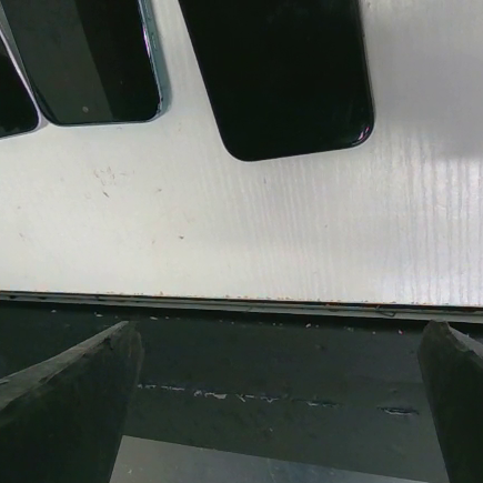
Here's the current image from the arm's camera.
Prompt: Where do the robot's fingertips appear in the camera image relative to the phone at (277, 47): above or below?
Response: below

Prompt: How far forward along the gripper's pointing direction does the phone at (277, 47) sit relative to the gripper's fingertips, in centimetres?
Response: 11.5 centimetres

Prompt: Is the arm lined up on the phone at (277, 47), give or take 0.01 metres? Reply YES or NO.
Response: NO

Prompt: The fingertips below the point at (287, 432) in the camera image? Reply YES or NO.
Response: NO

